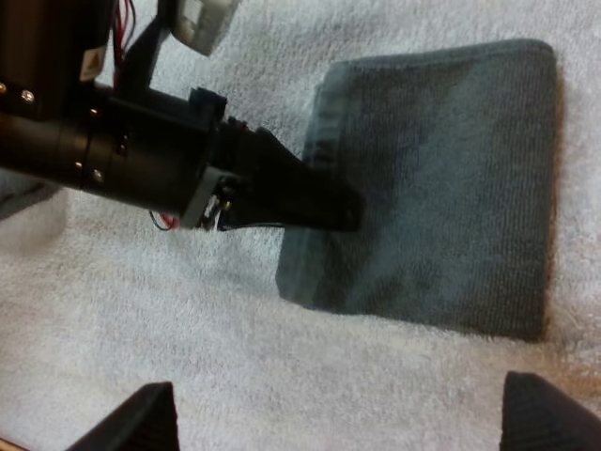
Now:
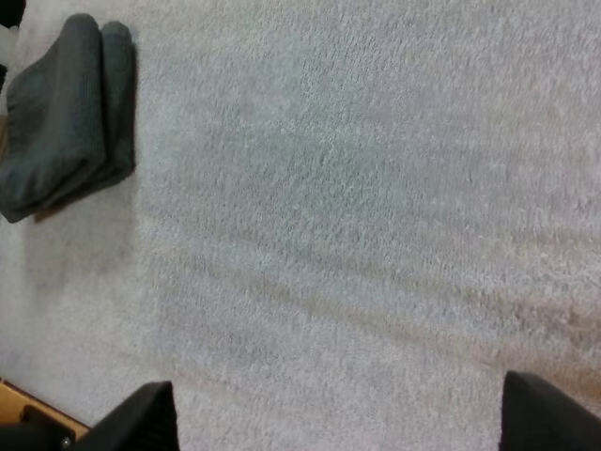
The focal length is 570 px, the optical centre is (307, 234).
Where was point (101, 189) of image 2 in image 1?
[33, 205]
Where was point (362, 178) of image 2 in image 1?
hidden
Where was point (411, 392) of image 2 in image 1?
[355, 390]
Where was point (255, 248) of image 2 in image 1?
[195, 257]
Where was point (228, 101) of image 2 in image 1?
hidden
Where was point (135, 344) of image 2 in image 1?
[76, 363]
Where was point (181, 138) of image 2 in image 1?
hidden
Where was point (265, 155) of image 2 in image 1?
hidden
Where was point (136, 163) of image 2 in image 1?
hidden
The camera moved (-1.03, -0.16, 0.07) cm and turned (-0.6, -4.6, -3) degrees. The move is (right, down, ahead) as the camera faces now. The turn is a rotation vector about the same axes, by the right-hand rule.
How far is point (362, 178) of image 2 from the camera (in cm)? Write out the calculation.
Match in image 1: hidden, so can't triangulate
Depth by eye ~ 37.0 cm
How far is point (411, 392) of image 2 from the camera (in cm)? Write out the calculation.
Match in image 1: (355, 390)
Lens distortion: small
With the camera's turn undone = (355, 390) rotated by (0.6, 4.6, 3) degrees = (393, 389)
Parallax in x = 393 - 411 = -18 px
Pixels from centre = 393 - 307 = 86 px
Depth = (focal length * move right - pixels from centre * move ahead) / parallax = (570 * (-1.03) - 86 * 0.07) / (-18) = (-587.1 - 6.02) / (-18) = -593.12 / (-18) = 33.0 cm
